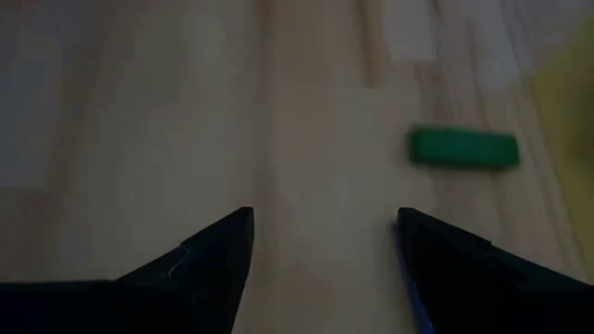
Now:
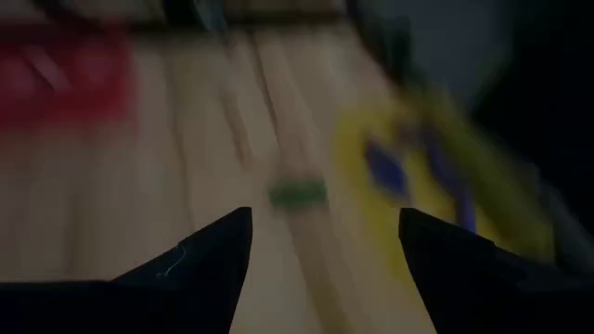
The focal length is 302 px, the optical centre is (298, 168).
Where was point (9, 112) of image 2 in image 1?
out of view
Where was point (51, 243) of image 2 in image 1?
[40, 117]
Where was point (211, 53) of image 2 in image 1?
out of view
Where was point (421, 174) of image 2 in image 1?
out of view
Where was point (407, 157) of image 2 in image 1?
out of view
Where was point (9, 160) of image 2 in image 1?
out of view
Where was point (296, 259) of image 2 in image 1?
hidden
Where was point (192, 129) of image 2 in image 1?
out of view
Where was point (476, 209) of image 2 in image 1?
out of view
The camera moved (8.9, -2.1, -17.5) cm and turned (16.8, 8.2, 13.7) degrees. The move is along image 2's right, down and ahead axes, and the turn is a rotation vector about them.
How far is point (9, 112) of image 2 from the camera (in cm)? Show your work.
In image 1: out of view, so can't triangulate
Estimated depth: about 39.6 cm
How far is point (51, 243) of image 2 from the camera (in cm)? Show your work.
In image 1: (40, 117)
Lens distortion: small
Without the rotation = (40, 117) rotated by (-16.8, -8.2, -13.7) degrees = (-49, 285)
Shift in x = -49 - 51 = -100 px
Pixels from centre = -49 - 298 = -347 px
Depth = (focal length * move right - pixels from centre * move ahead) / shift = (302 * 8.9 - (-347) * (-17.5)) / (-100) = (2687.8 - 6072.5) / (-100) = -3384.7 / (-100) = 33.8 cm
